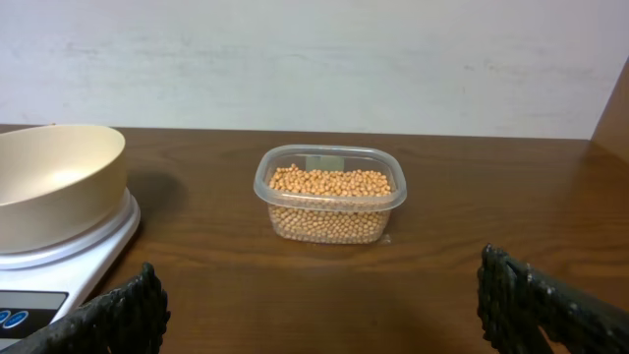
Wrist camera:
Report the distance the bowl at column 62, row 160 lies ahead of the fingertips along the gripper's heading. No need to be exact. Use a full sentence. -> The gripper's remaining advance to be level with the bowl at column 62, row 160 is 11 inches.
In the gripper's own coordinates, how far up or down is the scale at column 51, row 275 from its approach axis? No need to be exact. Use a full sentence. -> The gripper's vertical error to the scale at column 51, row 275, expressed in its own frame, is 5 inches down.
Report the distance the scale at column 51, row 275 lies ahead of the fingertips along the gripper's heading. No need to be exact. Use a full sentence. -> The gripper's remaining advance to be level with the scale at column 51, row 275 is 6 inches.
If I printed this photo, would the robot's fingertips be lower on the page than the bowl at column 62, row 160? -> Yes.
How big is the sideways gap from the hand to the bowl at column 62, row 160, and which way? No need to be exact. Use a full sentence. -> The side offset from the fingertips to the bowl at column 62, row 160 works out to 12 inches left.
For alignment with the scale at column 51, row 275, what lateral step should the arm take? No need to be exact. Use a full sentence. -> The lateral shift required before the jaws line up with the scale at column 51, row 275 is 9 inches left.
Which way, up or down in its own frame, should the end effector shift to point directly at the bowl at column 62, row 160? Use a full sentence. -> To aim directly at the bowl at column 62, row 160, the end effector must shift, in its own frame, down.
